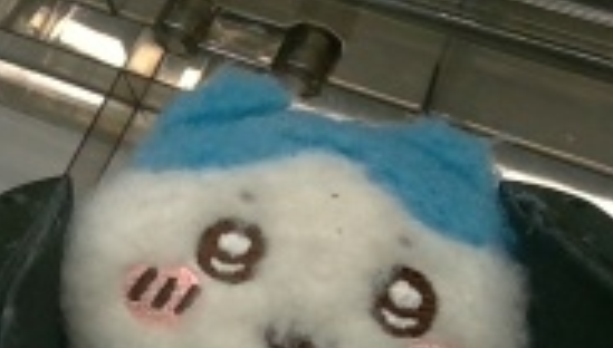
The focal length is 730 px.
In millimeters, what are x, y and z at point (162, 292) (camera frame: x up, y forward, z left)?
(-12, 71, 14)

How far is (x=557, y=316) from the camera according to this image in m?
0.078

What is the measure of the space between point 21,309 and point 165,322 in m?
0.014

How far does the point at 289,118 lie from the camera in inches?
3.22

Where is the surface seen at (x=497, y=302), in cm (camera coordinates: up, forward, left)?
(-1.3, 7.7, -1.9)

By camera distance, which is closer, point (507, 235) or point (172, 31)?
point (507, 235)

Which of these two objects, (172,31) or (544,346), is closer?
(544,346)

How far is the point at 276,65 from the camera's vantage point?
13.5 cm

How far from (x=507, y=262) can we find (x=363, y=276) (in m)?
0.018

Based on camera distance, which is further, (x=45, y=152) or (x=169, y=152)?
(x=45, y=152)

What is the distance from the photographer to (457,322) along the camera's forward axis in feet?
0.240

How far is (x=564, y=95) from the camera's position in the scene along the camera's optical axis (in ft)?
0.426

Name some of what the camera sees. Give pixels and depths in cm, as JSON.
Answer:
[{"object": "small white plush toy", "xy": [299, 326], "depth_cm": 6.9}]

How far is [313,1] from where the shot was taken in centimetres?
13.0

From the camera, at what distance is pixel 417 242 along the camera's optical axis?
0.074 m

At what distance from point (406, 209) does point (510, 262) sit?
14 mm

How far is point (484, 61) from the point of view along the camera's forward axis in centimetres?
12.9
